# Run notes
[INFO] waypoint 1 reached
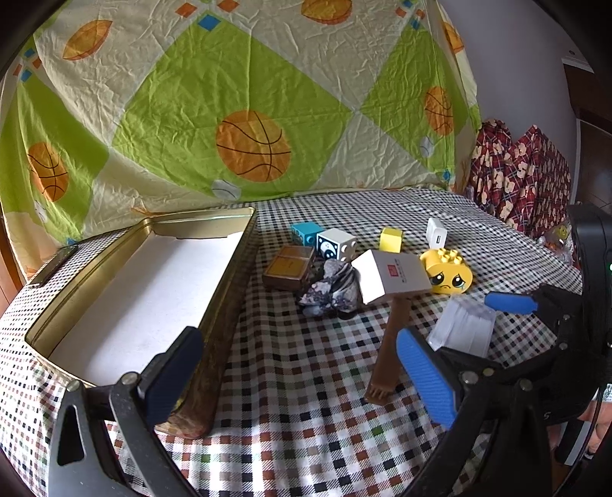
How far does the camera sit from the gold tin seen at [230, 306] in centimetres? Approximately 19 cm.
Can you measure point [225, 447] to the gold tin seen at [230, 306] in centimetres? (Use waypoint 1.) Approximately 11 cm.
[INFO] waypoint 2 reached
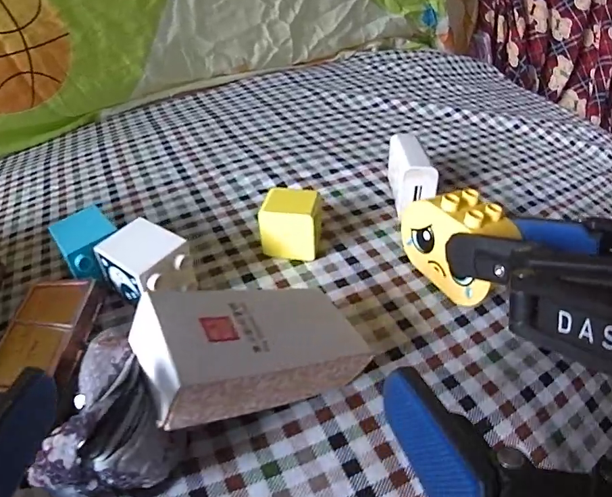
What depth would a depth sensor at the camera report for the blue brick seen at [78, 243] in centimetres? Approximately 19 cm.
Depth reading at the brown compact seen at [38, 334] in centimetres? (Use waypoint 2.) Approximately 16 cm.
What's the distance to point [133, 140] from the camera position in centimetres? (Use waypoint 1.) Approximately 34 cm.
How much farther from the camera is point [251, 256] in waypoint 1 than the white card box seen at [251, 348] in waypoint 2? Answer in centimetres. 15 cm.
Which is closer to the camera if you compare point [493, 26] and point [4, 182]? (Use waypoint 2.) Point [4, 182].
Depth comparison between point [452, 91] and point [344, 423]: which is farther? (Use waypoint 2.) Point [452, 91].
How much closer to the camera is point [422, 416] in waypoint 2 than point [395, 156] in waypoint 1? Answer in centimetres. 45 cm.
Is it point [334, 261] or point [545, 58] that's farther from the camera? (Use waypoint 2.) Point [545, 58].
